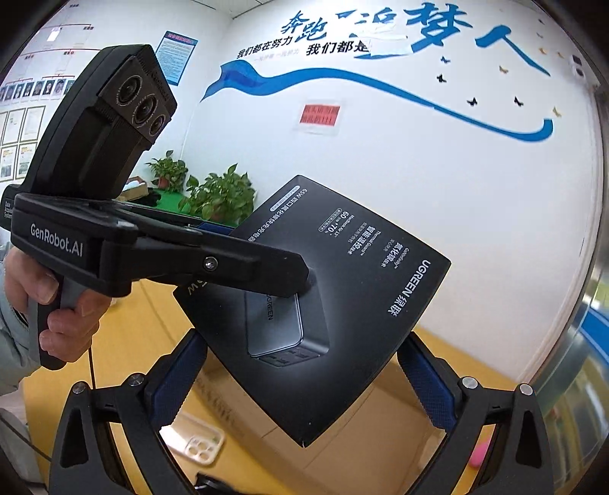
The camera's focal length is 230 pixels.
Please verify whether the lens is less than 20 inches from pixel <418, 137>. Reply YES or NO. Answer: NO.
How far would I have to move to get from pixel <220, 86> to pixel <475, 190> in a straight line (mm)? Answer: 2067
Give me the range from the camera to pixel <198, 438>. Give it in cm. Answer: 26.4
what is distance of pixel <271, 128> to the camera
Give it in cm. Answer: 122.7
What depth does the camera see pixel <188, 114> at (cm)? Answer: 181.1
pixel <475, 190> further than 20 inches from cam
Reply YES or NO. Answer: YES.
